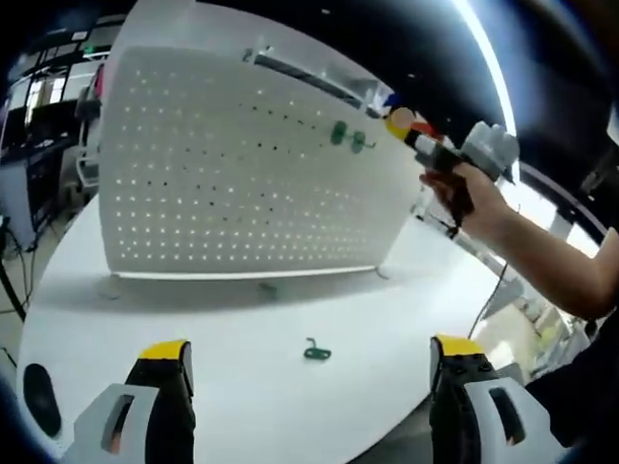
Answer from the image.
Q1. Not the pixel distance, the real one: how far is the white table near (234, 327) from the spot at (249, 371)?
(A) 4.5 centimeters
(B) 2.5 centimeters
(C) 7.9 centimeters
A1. C

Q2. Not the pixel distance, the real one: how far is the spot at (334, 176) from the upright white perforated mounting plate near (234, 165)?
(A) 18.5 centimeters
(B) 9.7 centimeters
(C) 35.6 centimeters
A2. A

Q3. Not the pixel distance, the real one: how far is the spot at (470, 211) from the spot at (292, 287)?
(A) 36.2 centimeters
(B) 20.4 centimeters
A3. A

